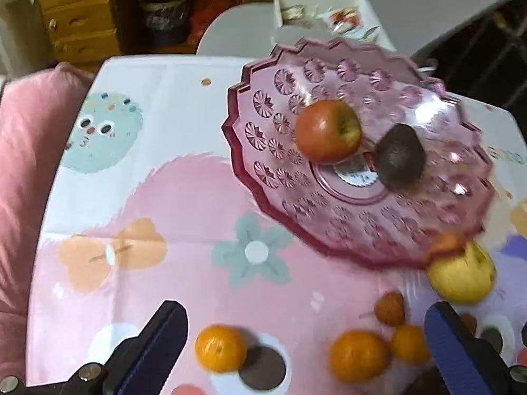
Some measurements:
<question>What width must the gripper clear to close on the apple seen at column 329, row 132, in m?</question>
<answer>0.065 m.</answer>
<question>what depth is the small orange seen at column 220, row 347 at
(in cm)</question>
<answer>22.1 cm.</answer>
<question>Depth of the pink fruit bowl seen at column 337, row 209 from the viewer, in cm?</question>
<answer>31.4 cm.</answer>
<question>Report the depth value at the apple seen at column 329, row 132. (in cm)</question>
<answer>29.5 cm.</answer>
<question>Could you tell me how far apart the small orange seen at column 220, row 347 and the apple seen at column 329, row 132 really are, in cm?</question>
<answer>20.8 cm.</answer>
